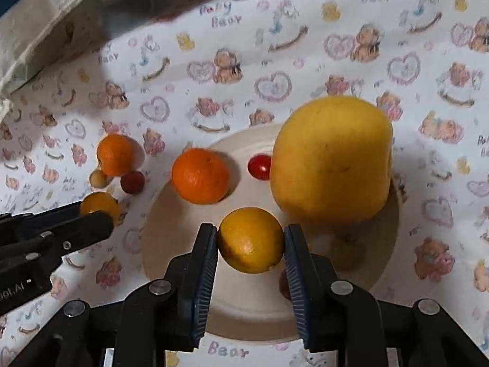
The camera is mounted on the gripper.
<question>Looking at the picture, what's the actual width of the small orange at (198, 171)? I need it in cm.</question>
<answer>Just about 4.9 cm.</answer>
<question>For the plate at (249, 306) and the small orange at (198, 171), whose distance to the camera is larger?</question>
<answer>The small orange lies farther out.</answer>
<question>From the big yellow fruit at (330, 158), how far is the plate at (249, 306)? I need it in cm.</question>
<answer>I get 11.1 cm.</answer>
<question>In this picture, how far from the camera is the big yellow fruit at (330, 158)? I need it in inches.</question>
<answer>Maybe 6.0 in.</answer>
